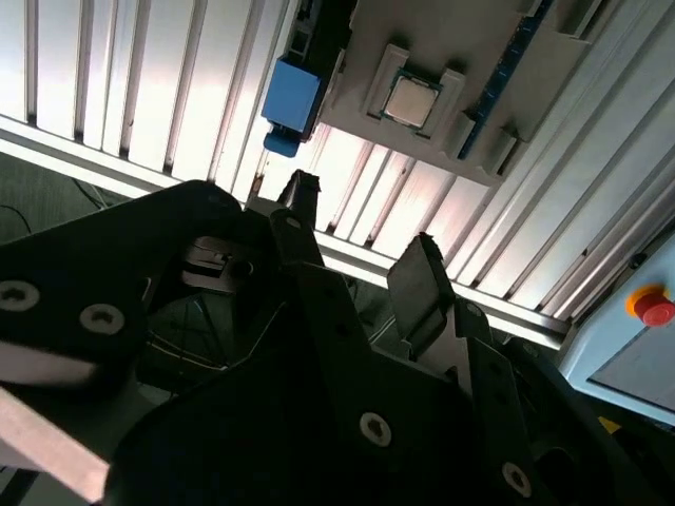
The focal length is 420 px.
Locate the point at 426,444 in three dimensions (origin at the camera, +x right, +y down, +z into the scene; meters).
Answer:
(0.016, 0.034, 0.073)

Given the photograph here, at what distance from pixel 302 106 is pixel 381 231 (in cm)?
22.8

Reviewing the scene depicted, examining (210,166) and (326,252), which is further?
(326,252)

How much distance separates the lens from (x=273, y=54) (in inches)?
12.86

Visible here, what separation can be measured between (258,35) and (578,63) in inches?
9.73

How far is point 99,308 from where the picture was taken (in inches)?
2.60

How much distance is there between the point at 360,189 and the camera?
382 millimetres

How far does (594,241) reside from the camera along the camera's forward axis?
401 mm

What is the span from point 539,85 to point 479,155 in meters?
0.07

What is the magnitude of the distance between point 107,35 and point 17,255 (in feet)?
1.09

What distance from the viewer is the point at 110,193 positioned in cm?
132.1

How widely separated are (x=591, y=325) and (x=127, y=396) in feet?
1.47

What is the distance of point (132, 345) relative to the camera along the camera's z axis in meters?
0.06

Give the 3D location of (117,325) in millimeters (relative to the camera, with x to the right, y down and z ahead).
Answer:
(-34, 12, 65)

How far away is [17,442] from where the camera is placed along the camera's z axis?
61 millimetres

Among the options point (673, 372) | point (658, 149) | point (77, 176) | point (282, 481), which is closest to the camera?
point (282, 481)

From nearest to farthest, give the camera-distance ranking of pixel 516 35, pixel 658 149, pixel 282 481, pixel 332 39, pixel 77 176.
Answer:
pixel 282 481, pixel 332 39, pixel 516 35, pixel 658 149, pixel 77 176

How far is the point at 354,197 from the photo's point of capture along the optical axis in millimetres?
387

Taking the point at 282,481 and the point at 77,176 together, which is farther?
the point at 77,176

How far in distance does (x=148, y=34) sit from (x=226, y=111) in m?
0.08

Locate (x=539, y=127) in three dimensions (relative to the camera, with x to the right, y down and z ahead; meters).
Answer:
(0.169, -0.103, 0.345)

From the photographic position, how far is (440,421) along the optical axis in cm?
8.0

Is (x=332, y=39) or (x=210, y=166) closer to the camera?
(x=332, y=39)
